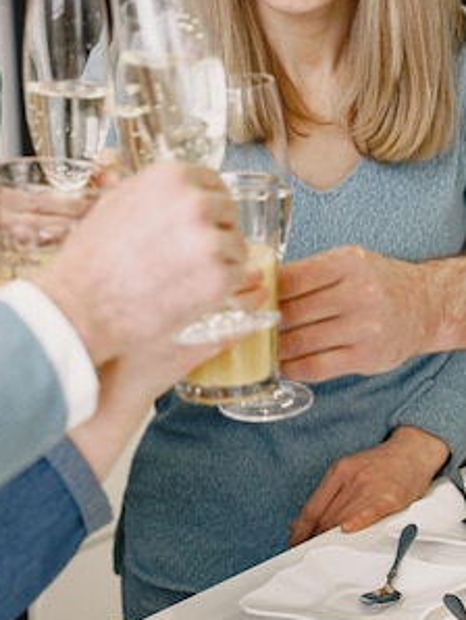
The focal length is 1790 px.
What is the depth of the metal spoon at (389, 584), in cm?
152.8
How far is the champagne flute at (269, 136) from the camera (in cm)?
143.1
